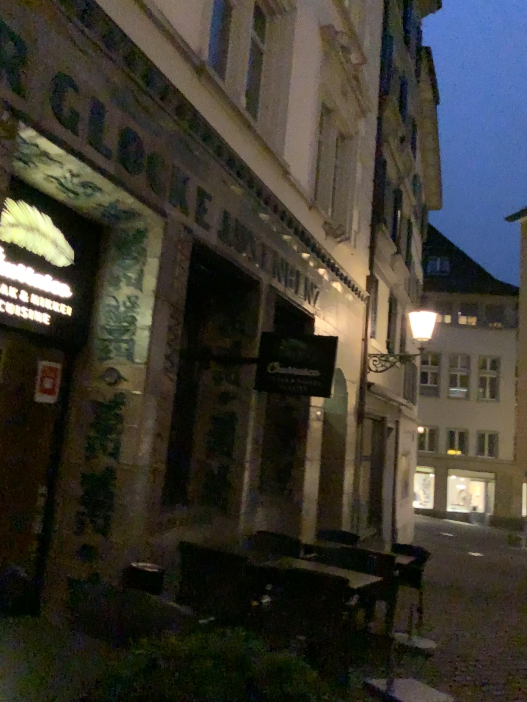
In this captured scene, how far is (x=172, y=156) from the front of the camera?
179 inches

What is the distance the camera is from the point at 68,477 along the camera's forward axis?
4.20 metres

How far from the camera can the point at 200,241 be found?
16.0 feet

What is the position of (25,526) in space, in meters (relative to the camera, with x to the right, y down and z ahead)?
(-1.81, 1.39, 4.40)

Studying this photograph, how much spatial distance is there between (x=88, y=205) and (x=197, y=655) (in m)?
3.24

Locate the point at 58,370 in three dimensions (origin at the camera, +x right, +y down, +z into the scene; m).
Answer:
(-1.54, 0.20, 4.37)

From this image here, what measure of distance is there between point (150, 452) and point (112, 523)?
1.87ft

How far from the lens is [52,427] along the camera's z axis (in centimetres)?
436

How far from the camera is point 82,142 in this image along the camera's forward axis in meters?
3.61

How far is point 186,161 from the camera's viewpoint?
4711 millimetres

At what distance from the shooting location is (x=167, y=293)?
4.43m

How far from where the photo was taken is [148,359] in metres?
4.20

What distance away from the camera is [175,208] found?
4594 millimetres

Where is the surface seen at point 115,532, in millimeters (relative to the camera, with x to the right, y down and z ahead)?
(-1059, 1359, 4172)

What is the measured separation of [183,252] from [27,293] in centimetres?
135
